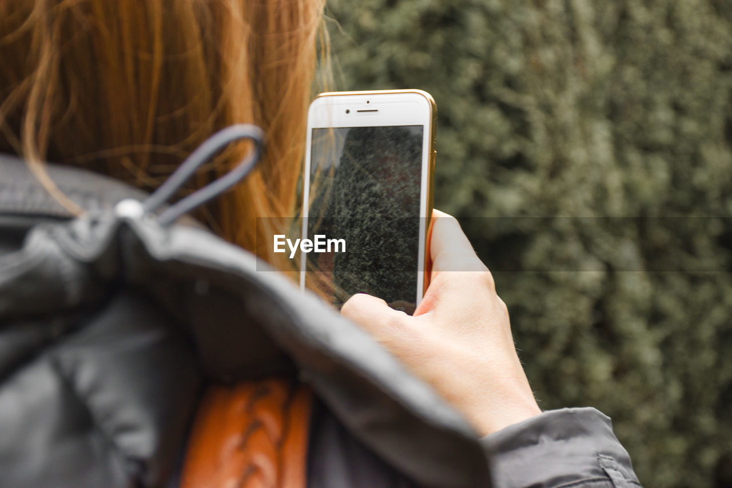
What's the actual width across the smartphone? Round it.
about 7 cm

